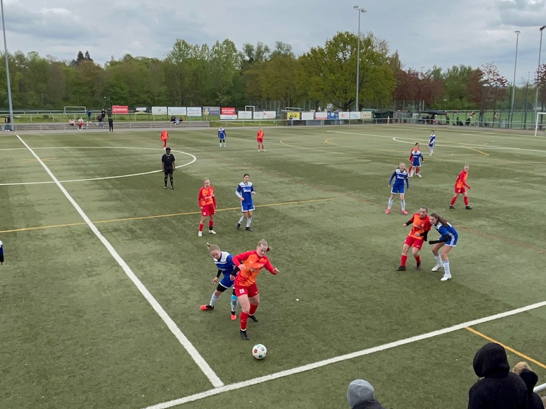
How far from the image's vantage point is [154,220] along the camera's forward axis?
1751 cm

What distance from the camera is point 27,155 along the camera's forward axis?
35.4 m

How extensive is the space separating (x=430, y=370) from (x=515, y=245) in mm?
8459

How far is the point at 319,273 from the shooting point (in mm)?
12375

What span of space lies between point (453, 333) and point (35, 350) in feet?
25.2

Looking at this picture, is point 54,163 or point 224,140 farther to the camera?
point 224,140

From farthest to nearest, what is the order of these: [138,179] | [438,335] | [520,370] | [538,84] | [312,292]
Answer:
1. [538,84]
2. [138,179]
3. [312,292]
4. [438,335]
5. [520,370]

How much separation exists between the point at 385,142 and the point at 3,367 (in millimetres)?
44087

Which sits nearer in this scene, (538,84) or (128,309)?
(128,309)

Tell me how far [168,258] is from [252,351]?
19.0 ft

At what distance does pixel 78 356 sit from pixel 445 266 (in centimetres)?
850

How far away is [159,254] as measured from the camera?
45.5 feet

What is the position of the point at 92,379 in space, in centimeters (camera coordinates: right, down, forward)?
(-285, 277, 779)

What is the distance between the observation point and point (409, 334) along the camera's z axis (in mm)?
9179

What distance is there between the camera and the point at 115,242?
15.0 meters

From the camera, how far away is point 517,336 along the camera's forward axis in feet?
30.1

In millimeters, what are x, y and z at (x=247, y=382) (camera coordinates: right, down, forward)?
(-398, 2815, 7698)

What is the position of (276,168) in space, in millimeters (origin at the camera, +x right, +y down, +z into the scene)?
(197, -2170, 29722)

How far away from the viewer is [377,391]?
24.3 ft

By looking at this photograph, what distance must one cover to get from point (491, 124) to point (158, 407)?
267 feet

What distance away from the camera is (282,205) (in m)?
20.0

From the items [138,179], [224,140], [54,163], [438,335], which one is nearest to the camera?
[438,335]

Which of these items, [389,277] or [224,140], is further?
[224,140]
